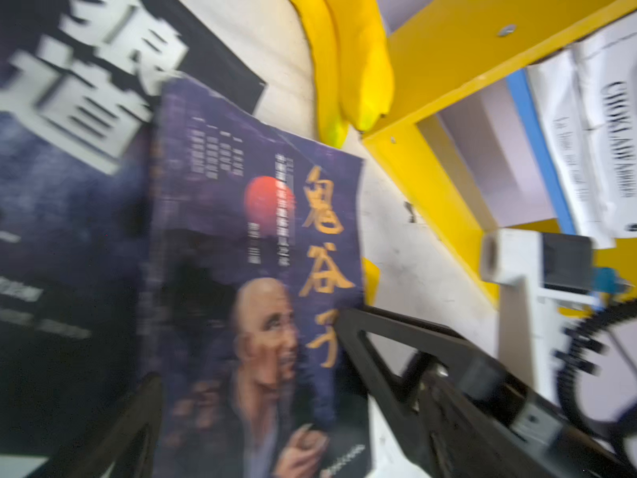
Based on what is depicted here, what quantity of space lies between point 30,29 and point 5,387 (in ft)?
0.428

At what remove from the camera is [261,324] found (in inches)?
5.50

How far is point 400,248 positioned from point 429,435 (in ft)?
0.810

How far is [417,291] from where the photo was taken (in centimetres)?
34.2

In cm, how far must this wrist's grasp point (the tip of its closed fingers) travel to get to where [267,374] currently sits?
5.0

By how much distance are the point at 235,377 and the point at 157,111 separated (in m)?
0.130

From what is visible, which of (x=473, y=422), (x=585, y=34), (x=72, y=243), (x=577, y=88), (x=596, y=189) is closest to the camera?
(x=473, y=422)

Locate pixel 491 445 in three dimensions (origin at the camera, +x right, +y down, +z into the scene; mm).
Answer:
(41, 47, 69)

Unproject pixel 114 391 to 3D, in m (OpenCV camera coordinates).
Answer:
(-0.085, 0.059, 0.104)

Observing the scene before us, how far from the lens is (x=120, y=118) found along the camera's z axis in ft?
0.385

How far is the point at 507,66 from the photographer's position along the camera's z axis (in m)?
0.221

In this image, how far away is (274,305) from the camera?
147mm

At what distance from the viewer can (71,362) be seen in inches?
3.76

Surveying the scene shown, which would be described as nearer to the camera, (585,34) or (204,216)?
(204,216)

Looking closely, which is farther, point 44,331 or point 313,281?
point 313,281

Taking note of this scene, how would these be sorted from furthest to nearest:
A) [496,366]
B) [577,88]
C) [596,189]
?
[596,189]
[577,88]
[496,366]

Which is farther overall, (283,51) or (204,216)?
(283,51)

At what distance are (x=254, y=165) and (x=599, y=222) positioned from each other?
391 mm

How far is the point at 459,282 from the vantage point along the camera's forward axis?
0.451m

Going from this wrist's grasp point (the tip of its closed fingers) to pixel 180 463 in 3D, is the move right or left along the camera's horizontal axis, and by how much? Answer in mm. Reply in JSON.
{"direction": "left", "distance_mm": 47}

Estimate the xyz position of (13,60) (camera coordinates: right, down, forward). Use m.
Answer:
(-0.120, -0.066, 0.094)

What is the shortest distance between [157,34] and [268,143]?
3.04 inches

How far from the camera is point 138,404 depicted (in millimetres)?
71

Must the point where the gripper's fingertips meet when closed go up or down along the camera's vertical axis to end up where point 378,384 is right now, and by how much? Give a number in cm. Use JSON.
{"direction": "down", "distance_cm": 3.2}

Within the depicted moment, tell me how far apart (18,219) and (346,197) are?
0.576 feet

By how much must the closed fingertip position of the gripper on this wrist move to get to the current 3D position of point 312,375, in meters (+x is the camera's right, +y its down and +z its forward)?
(0.004, 0.027, 0.066)

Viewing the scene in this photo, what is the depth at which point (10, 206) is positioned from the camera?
8.8 cm
